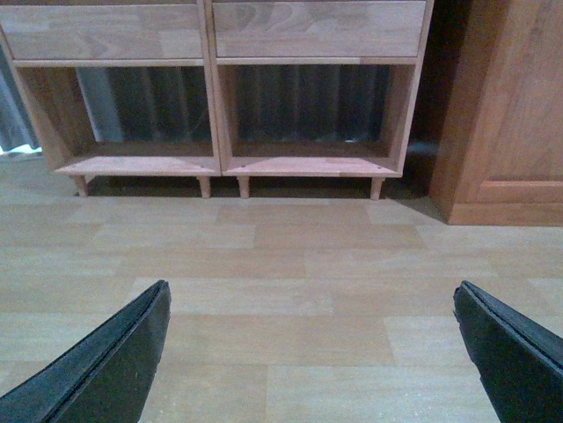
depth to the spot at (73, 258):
93.4 cm
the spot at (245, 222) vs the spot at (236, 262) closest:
the spot at (236, 262)
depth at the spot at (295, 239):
102.0 cm
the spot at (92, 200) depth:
119.7 cm
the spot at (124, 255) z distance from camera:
95.1 cm
